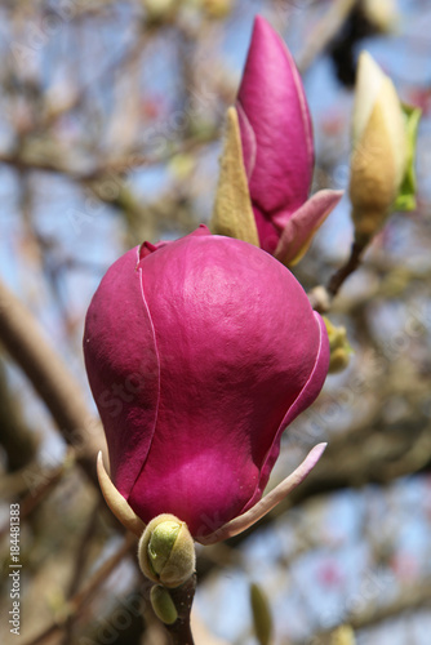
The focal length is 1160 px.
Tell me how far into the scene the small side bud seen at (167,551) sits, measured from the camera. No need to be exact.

29 cm

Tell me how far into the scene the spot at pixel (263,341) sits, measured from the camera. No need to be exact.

29 cm

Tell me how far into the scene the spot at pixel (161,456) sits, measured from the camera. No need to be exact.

30 cm

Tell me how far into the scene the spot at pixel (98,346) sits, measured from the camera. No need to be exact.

30 cm

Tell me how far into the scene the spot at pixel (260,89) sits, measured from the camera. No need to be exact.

38 cm

